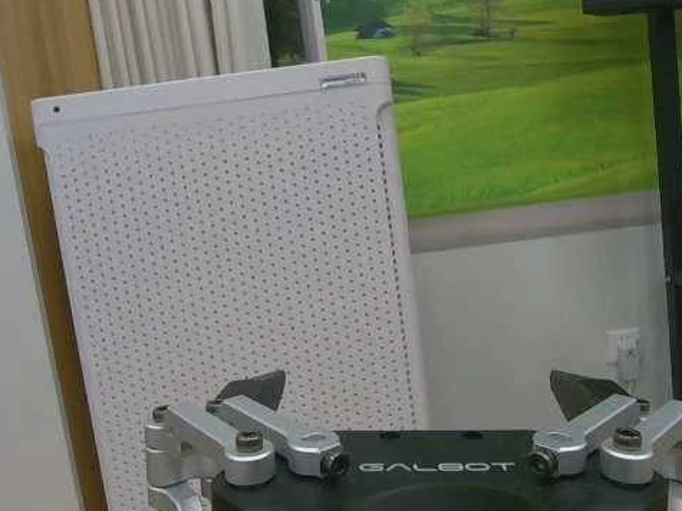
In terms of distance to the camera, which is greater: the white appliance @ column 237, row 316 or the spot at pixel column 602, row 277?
the spot at pixel column 602, row 277
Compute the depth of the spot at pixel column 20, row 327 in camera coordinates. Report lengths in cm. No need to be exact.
98 centimetres
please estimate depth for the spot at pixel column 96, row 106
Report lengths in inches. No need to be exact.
35 inches
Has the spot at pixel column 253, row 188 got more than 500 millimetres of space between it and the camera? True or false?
true
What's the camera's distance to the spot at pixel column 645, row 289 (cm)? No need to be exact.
134 centimetres
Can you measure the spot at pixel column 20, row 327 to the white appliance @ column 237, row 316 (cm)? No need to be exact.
38 centimetres
